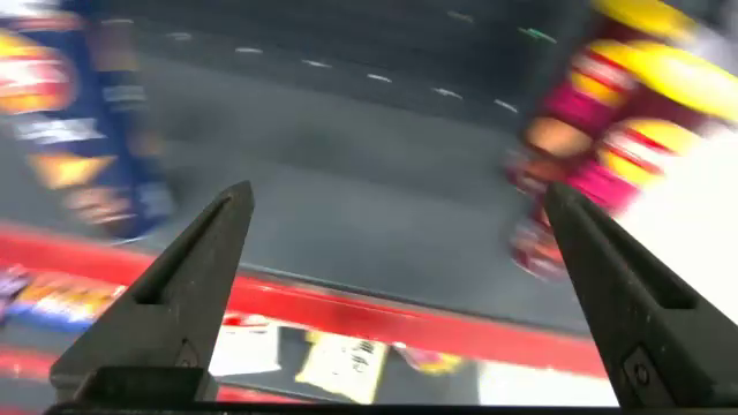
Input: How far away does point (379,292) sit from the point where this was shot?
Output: 33.2 centimetres
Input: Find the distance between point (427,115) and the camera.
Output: 53.0 centimetres
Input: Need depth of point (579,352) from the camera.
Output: 35.2 centimetres
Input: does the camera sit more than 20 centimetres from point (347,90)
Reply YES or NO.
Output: YES
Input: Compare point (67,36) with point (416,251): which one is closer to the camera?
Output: point (67,36)
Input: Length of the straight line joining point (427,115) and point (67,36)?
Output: 41.5 centimetres
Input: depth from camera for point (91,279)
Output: 31.6 centimetres
